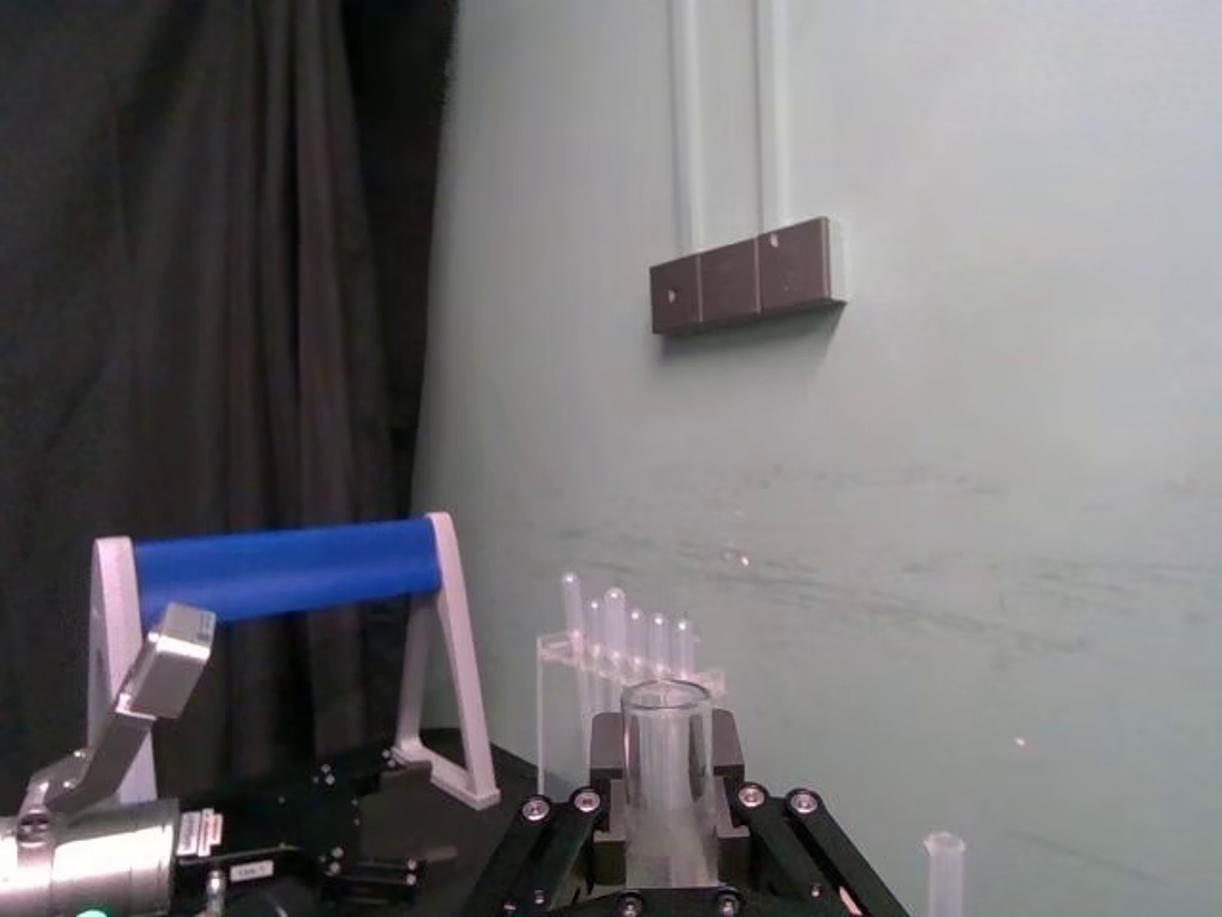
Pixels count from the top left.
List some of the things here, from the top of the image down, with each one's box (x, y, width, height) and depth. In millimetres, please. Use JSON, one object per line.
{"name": "black curtain", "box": [0, 0, 430, 810], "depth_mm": 1128}
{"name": "brown wall switch box", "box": [651, 218, 193, 116], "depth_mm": 804}
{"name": "blue and white stand", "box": [88, 512, 412, 296], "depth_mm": 613}
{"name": "clear test tube", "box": [561, 573, 25, 82], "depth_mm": 585}
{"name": "clear plastic test-tube rack", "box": [537, 573, 189, 224], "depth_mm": 557}
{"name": "clear test tube", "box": [603, 588, 23, 77], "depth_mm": 547}
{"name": "clear test tube", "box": [584, 598, 19, 59], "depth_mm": 564}
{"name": "clear test tube", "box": [626, 608, 23, 64], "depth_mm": 530}
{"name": "clear test tube", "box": [647, 613, 23, 63], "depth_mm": 513}
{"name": "clear test tube", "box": [672, 617, 25, 61], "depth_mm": 499}
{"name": "clear test tube", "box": [924, 831, 42, 86], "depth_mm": 381}

